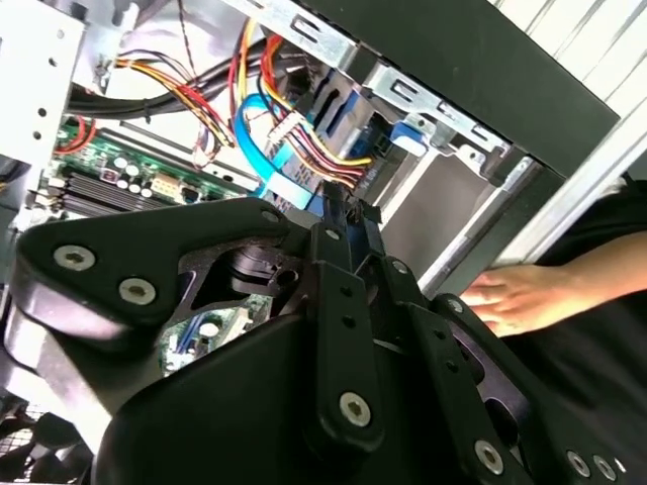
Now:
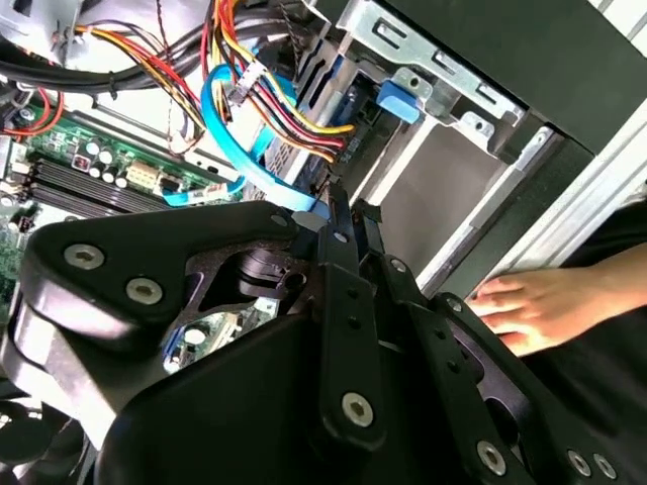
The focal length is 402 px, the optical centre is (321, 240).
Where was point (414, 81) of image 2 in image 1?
[421, 122]
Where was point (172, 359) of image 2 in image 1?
[187, 350]
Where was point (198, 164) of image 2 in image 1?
[214, 173]
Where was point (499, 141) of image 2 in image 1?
[489, 165]
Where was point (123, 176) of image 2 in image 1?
[148, 187]
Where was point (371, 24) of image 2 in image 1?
[390, 84]
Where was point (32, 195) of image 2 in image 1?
[64, 206]
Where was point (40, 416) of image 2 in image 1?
hidden
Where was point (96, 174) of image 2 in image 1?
[124, 185]
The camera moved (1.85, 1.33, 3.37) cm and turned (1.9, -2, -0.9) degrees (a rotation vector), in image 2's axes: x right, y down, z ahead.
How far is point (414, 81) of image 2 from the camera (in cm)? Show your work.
In image 1: (421, 122)
Lens distortion: small
Without the rotation = (421, 122) rotated by (-1.9, 2, 0.9) degrees = (437, 137)
Shift in y = 137 - 81 = 56 px
Pixels from centre = 137 - 240 = -103 px
Depth = (focal length * move down - pixels from centre * move ahead) / shift = (402 * 1.33 - (-103) * 3.37) / 56 = (534.66 - (-347.11)) / 56 = 881.77 / 56 = 15.7 cm
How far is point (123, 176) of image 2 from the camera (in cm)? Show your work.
In image 1: (148, 187)
Lens distortion: small
Without the rotation = (148, 187) rotated by (-1.9, 2, 0.9) degrees = (166, 199)
Shift in x = 166 - 123 = 43 px
Pixels from centre = 166 - 321 = -155 px
Depth = (focal length * move right - pixels from centre * move ahead) / shift = (402 * 1.85 - (-155) * 3.37) / 43 = (743.7 - (-522.35)) / 43 = 1266.05 / 43 = 29.4 cm
